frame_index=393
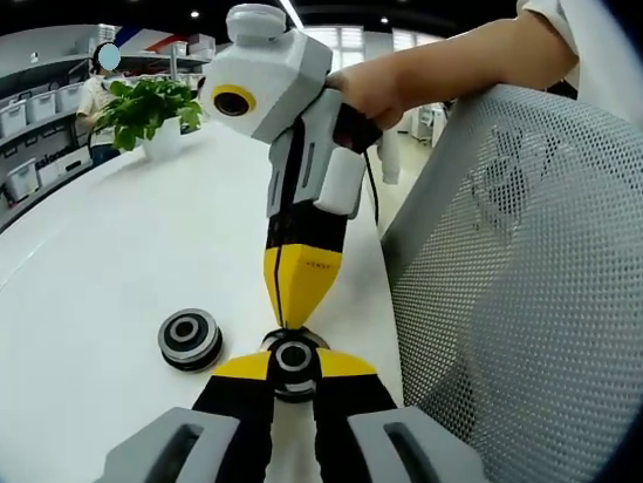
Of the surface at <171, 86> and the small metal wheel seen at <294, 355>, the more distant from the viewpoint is the surface at <171, 86>.
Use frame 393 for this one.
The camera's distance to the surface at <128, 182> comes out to 470 mm.
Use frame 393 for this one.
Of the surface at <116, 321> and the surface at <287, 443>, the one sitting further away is the surface at <116, 321>.
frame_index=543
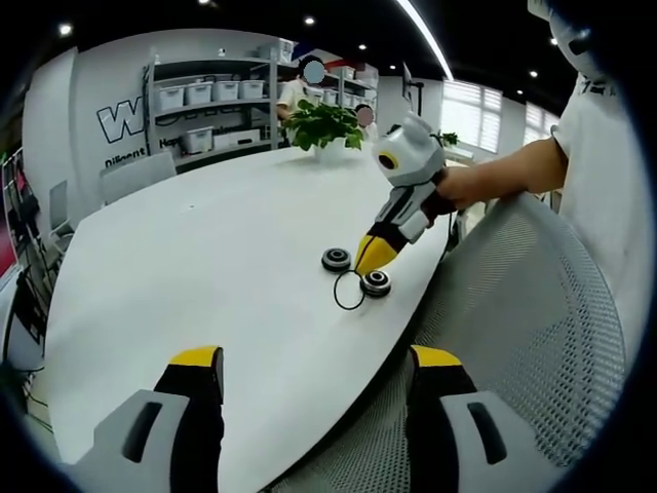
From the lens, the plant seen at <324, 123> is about 809 mm away.
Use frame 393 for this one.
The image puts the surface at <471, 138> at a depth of 175 mm.
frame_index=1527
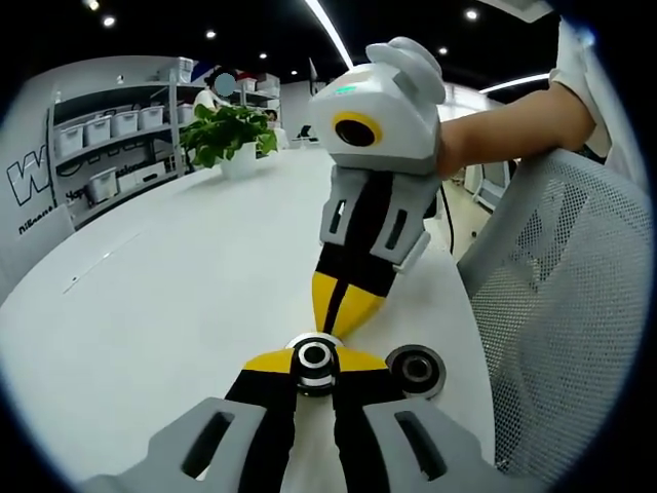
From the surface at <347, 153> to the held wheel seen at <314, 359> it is 131 mm.
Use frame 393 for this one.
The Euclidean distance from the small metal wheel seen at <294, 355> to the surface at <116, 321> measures 157 mm.
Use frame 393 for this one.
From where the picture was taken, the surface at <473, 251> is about 152 mm away.
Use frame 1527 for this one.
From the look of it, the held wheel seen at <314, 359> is 123 mm from the camera.
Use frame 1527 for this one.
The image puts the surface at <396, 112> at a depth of 84 mm.
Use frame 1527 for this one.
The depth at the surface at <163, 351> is 132 mm.
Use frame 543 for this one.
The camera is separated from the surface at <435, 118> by 4285 mm.
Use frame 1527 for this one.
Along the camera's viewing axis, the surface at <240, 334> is 156 mm out.
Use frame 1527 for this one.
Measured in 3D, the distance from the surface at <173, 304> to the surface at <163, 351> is 60 mm.
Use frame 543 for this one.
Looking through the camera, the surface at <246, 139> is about 2346 mm away.
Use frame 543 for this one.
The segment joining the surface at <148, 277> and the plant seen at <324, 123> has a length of 839 mm.
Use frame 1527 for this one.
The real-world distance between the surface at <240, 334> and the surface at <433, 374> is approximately 143 mm.
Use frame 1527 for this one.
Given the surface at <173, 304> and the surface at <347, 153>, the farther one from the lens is the surface at <173, 304>.
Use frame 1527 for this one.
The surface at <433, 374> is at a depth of 103 mm.
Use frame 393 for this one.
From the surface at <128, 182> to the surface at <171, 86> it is 352 mm.
